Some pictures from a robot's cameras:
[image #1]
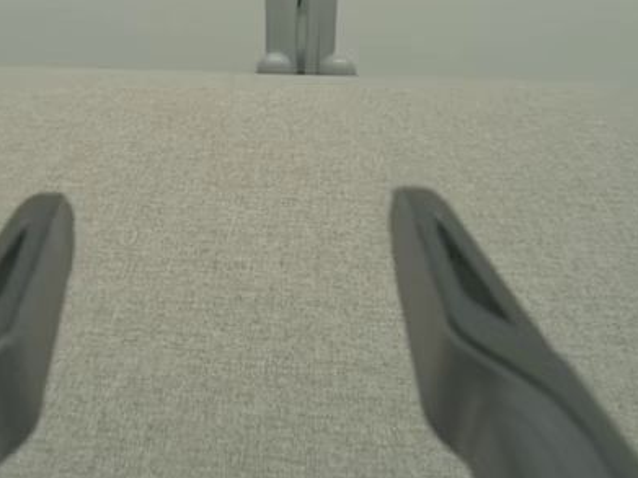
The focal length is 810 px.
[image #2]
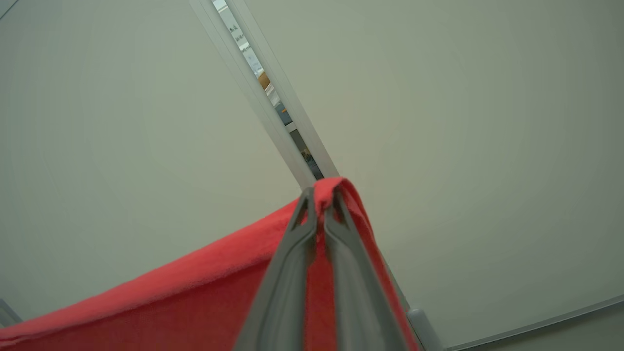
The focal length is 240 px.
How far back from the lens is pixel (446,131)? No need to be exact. roughly 471 mm
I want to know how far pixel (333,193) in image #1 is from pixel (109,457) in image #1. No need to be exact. roughly 174 mm
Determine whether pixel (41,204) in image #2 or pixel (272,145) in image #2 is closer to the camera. pixel (272,145) in image #2
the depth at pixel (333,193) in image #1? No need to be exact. roughly 388 mm
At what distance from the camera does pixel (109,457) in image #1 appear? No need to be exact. roughly 260 mm
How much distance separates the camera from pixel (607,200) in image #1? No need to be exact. roughly 400 mm
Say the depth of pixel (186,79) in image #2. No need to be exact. roughly 504 mm
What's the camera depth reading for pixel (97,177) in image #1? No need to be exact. roughly 391 mm
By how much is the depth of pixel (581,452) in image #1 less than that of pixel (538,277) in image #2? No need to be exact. 443 mm
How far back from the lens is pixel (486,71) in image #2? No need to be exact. roughly 436 mm
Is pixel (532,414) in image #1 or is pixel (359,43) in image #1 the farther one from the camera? pixel (359,43) in image #1
